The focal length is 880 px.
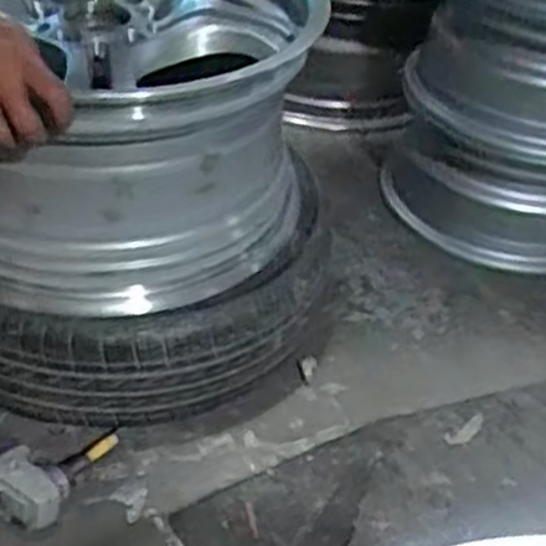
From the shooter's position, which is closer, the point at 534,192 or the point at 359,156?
the point at 534,192

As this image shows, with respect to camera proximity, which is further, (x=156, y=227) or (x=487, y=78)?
(x=487, y=78)

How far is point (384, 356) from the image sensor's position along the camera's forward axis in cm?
107.5

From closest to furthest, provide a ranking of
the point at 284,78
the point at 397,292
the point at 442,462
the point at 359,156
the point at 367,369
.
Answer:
the point at 284,78 → the point at 442,462 → the point at 367,369 → the point at 397,292 → the point at 359,156

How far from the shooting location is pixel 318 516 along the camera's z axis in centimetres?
88.0

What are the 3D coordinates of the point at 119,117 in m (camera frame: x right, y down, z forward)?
(-0.130, -0.132, 0.733)

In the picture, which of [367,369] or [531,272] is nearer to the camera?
[367,369]

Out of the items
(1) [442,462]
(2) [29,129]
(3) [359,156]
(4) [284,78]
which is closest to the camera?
(2) [29,129]

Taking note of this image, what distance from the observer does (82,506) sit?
86.0cm

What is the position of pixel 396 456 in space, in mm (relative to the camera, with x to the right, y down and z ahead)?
(130, 195, 955)

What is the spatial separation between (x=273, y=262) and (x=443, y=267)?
1.101 ft

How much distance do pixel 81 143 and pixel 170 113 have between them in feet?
0.272

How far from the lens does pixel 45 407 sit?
2.944ft

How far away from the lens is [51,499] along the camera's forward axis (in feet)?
2.663

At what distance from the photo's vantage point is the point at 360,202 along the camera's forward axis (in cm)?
128.2

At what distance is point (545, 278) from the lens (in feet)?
3.914

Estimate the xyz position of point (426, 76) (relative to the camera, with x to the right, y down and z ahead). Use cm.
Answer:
(21.6, -27.9, 126.0)

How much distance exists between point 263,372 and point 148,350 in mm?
152

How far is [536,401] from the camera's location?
1042 millimetres

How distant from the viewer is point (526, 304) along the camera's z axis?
3.803 ft

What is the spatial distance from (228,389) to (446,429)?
0.246 metres

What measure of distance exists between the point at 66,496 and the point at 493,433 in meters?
0.467

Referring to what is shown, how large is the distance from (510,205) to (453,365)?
0.882 ft
